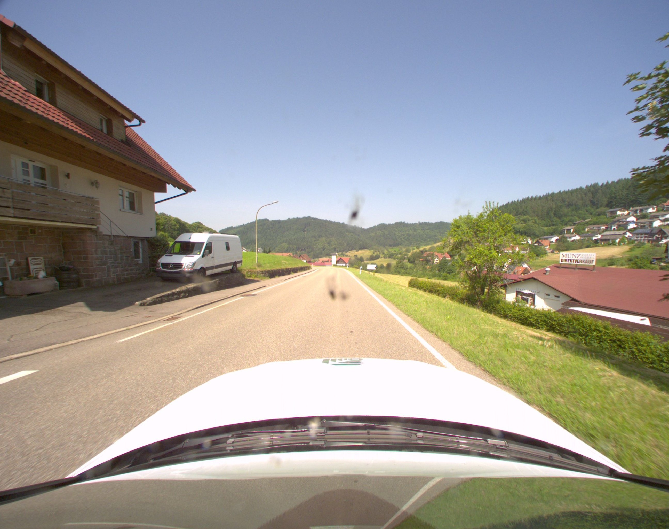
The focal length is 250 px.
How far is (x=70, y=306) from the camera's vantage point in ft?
24.8

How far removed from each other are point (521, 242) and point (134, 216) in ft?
82.0

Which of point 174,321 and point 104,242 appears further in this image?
point 104,242

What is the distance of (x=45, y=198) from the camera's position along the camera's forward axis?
26.4 feet

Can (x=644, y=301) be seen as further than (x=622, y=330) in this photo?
Yes

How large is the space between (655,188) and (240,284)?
701 inches

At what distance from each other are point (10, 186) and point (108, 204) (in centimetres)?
517

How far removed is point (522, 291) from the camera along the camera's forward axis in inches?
1285

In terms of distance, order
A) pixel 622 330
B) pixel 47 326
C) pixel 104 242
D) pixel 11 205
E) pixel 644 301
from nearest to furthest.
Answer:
1. pixel 47 326
2. pixel 11 205
3. pixel 104 242
4. pixel 622 330
5. pixel 644 301

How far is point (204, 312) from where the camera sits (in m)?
8.14

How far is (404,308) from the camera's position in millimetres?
7958

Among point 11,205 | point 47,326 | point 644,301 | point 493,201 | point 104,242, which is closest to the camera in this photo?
point 47,326

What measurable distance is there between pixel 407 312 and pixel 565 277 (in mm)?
34585

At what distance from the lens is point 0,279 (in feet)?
25.5

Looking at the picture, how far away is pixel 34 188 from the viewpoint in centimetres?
905

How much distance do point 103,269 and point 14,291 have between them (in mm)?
2855

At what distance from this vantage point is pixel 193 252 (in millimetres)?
12811

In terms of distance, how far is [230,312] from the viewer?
8293 millimetres

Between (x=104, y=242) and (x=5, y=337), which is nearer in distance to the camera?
(x=5, y=337)

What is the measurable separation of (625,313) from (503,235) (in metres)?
13.8

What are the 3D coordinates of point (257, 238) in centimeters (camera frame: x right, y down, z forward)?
(-789, -231, 2410)

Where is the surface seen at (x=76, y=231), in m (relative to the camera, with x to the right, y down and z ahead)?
(-10.45, -1.23, 9.95)

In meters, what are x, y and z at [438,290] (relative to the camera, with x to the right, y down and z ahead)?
(12.58, 3.50, 31.76)
